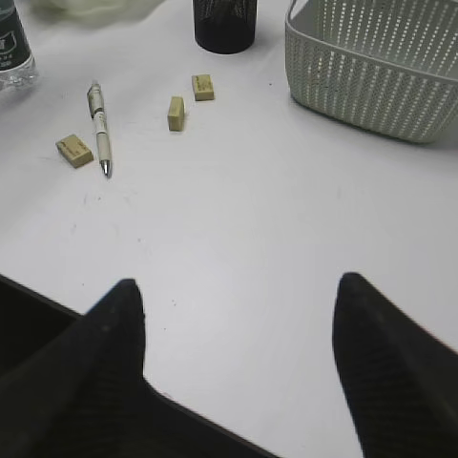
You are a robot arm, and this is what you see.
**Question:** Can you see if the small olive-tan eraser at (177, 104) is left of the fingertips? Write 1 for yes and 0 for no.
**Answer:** 1

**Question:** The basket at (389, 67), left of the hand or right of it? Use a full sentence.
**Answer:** Compared with the jaws, the basket at (389, 67) is off to the right.

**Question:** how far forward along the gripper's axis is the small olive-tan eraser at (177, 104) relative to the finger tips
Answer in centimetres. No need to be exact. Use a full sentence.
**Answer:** To be level with the small olive-tan eraser at (177, 104), the gripper must still advance 39 centimetres.

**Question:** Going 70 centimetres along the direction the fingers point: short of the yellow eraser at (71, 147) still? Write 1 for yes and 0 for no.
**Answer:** 0

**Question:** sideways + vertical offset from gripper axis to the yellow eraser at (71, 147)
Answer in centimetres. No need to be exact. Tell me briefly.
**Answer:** It's 16 centimetres to the left and 6 centimetres down.

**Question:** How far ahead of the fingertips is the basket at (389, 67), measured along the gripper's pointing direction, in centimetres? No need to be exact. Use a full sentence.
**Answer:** Depth-wise, along the approach, the basket at (389, 67) lies in front of the fingers by 34 centimetres.

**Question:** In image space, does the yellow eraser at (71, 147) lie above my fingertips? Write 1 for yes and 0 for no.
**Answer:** 1.

